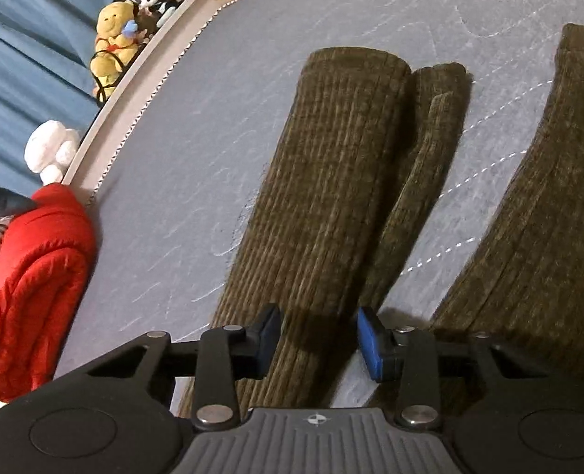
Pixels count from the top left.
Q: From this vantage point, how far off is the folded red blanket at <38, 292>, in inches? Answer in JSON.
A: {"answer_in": 25.9}
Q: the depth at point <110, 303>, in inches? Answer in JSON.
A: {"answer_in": 20.7}
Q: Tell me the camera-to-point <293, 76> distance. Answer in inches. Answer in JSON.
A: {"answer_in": 14.6}
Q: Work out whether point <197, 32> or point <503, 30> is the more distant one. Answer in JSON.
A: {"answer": "point <197, 32>"}
